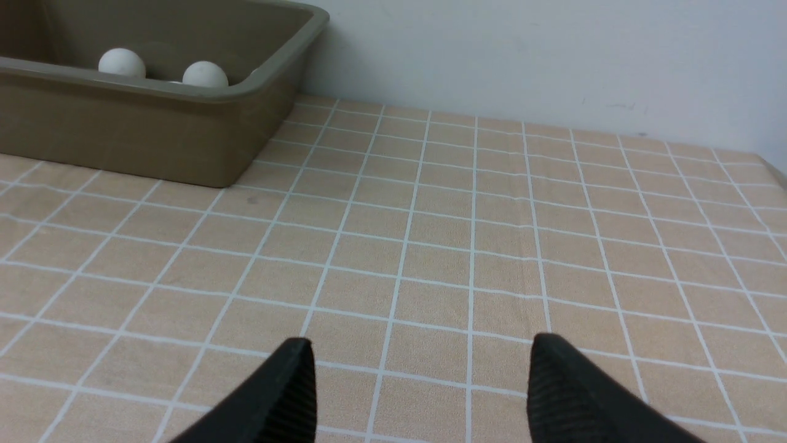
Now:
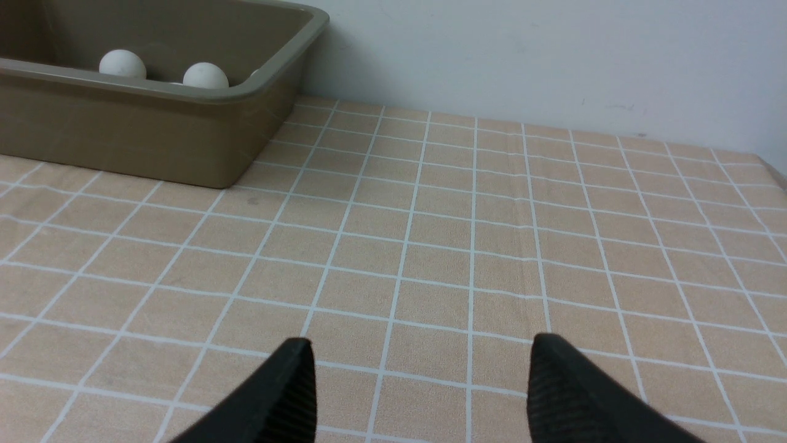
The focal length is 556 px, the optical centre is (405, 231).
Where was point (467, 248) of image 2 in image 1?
[467, 248]
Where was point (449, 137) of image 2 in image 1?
[449, 136]
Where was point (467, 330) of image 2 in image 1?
[467, 329]
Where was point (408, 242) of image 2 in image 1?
[408, 242]
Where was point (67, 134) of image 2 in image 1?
[66, 133]
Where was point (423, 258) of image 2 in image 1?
[423, 258]
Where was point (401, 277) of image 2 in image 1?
[400, 276]
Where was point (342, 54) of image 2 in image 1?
[342, 53]
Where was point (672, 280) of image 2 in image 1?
[672, 280]
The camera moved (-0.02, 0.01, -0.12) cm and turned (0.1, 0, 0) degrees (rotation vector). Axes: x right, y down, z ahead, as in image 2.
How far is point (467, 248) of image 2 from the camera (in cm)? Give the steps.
Match in image 1: (467, 248)
Lens distortion: small
Corrected for the turn = (467, 248) rotated by (-0.1, 0, 0) degrees = (467, 249)
Parallax in y = 249 - 248 = 1 px, too small to triangulate
Estimated depth: about 40.6 cm
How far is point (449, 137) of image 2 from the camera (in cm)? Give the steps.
Match in image 1: (449, 136)
Lens distortion: small
Corrected for the turn = (449, 136) rotated by (-0.1, 0, 0) degrees = (449, 137)
Parallax in x = 449 - 449 = 0 px, too small to triangulate
Estimated depth: about 55.0 cm
